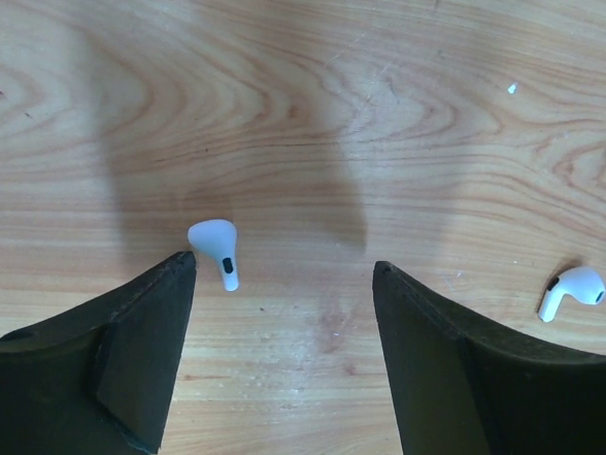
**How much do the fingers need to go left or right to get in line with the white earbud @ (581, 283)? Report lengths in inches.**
Right: 5.1 inches

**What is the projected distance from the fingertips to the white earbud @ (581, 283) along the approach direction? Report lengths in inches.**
0.3 inches

